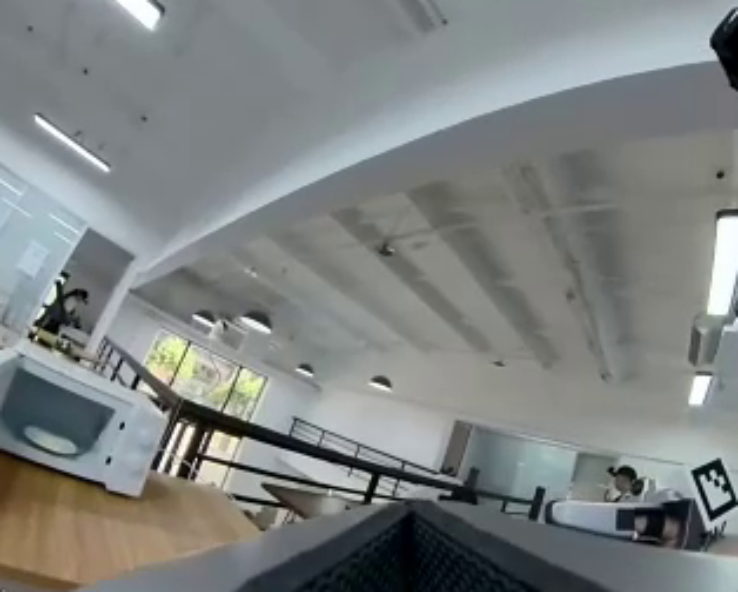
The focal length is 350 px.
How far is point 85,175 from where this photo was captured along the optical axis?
4356mm

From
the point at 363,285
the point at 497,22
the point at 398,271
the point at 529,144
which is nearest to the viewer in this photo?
the point at 529,144

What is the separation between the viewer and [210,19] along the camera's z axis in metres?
2.510

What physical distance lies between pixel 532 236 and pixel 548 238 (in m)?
0.574

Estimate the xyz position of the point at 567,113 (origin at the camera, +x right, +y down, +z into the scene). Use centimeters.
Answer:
(54.6, -52.6, 86.3)

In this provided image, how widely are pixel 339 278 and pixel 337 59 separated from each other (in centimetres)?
368.3

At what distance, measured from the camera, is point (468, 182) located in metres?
3.099

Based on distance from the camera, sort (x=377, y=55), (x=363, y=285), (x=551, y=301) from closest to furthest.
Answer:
(x=377, y=55)
(x=551, y=301)
(x=363, y=285)

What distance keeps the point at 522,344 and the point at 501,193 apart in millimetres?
3468

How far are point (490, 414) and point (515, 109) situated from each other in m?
5.669

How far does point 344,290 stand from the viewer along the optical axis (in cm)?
591.4

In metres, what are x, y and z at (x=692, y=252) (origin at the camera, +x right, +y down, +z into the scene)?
(2.770, -0.435, 2.380)

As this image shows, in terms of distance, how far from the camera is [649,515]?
20.8 centimetres

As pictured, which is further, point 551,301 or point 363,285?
point 363,285

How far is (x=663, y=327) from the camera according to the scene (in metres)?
3.431

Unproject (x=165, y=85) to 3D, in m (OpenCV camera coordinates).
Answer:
(-2.262, -2.338, 3.438)

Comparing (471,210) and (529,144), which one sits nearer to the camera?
(529,144)

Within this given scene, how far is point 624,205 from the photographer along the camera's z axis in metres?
2.343

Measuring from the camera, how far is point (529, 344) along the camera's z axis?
5.150 m

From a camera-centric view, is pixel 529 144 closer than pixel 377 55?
Yes

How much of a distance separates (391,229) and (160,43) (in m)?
3.207

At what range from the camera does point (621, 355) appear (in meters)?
4.417

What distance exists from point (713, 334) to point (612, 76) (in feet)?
8.877
